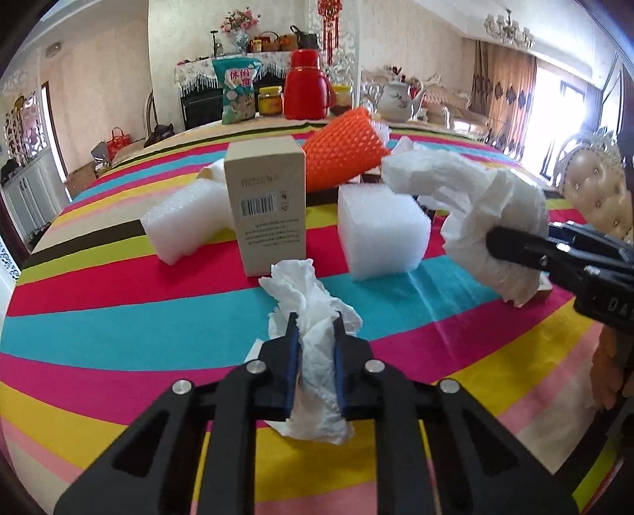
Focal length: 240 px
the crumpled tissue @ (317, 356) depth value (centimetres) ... 9.7
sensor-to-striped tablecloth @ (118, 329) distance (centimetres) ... 14.7
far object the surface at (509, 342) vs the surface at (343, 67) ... surface at (343, 67)
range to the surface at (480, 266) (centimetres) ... 12.6
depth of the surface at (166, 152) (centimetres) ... 49.3
